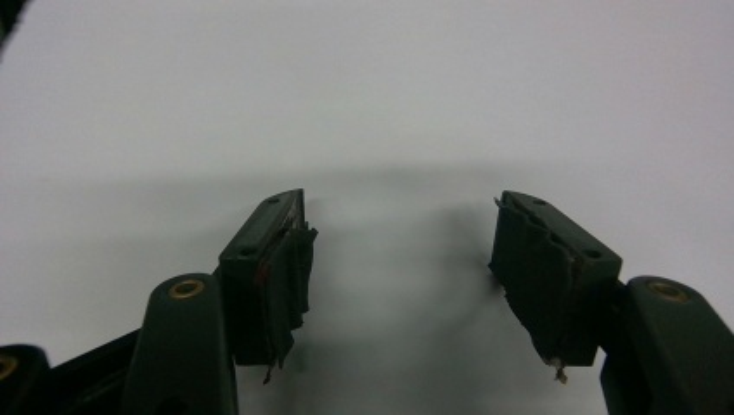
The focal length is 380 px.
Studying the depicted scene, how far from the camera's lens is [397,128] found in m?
0.155

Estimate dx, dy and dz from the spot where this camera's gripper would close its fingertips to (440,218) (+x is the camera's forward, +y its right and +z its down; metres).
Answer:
(0.032, 0.018, 0.002)

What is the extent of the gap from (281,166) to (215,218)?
0.103 ft

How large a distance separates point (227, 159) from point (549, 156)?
0.425 feet

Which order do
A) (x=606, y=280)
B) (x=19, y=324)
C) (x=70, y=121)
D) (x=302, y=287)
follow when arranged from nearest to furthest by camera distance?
(x=606, y=280), (x=302, y=287), (x=19, y=324), (x=70, y=121)

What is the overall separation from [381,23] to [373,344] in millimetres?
139

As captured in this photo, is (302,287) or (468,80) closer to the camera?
(302,287)

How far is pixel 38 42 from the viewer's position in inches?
6.38

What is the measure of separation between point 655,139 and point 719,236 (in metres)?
0.045

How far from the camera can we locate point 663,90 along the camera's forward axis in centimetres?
16.6

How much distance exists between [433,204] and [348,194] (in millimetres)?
33

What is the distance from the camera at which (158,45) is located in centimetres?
16.3

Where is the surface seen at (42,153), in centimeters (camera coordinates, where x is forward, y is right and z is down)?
(14.6, -12.7, -2.2)

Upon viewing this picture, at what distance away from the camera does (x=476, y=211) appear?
14.5 centimetres

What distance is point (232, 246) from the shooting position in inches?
2.96

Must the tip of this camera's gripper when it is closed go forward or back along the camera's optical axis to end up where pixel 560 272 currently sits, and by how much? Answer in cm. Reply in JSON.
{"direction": "back", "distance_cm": 3.6}

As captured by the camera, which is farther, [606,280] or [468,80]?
[468,80]

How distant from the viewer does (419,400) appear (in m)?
0.124

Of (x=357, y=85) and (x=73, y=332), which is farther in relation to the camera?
(x=357, y=85)

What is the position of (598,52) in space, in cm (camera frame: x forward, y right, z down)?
(17.2, 10.6, -7.2)

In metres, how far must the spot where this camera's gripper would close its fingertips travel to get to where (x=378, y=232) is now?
0.031

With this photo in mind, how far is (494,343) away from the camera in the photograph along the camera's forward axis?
130mm

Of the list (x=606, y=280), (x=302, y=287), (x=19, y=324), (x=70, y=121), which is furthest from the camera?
(x=70, y=121)

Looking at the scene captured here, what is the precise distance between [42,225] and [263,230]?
0.112 meters

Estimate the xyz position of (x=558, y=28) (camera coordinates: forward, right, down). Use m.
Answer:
(0.176, 0.090, -0.085)

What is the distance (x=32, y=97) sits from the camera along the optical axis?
15.3 cm

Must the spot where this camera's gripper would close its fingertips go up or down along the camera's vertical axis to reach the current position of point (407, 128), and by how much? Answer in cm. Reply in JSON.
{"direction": "up", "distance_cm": 3.5}
